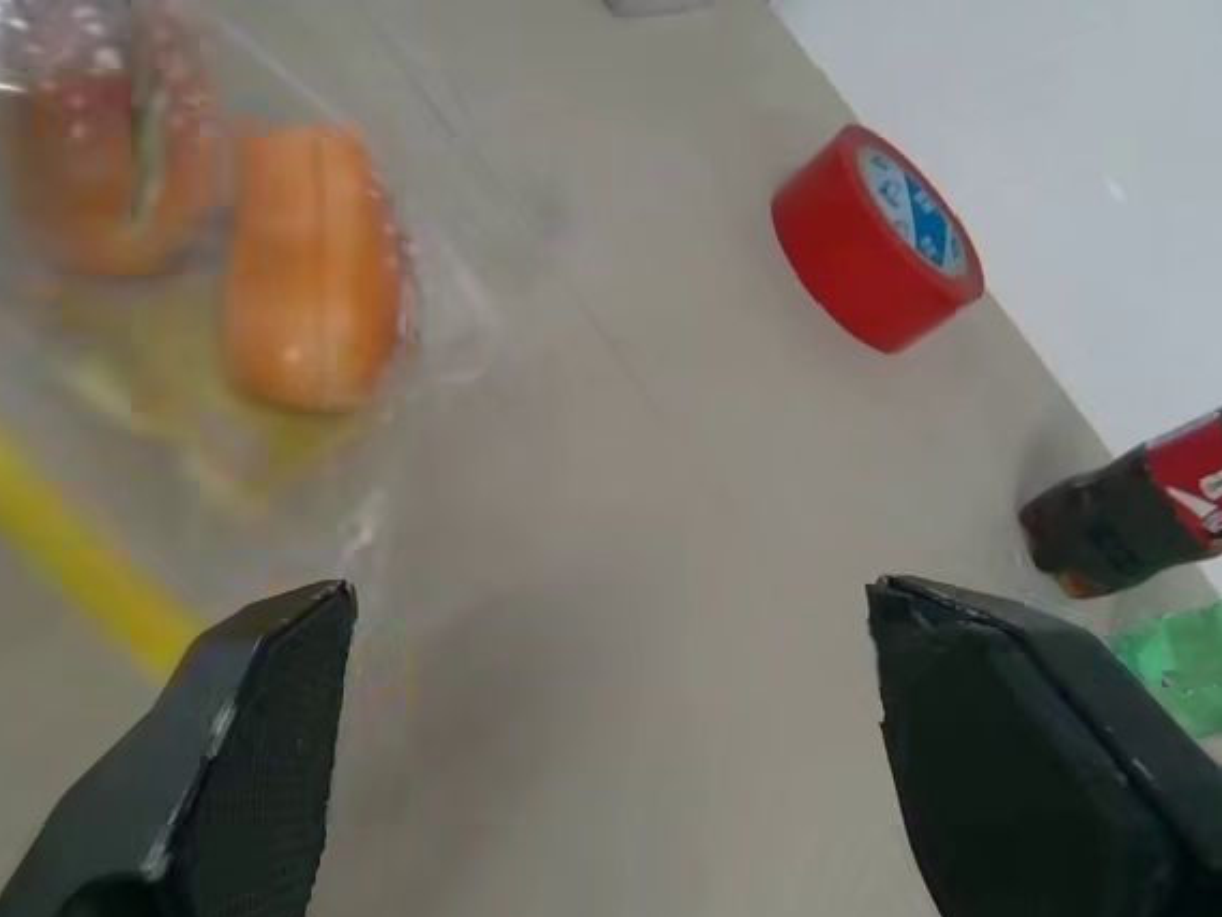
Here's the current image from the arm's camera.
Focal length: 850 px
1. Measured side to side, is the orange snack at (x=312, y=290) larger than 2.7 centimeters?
yep
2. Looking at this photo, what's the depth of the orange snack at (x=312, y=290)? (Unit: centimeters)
19.8
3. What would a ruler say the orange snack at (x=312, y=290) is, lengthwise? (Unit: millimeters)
69
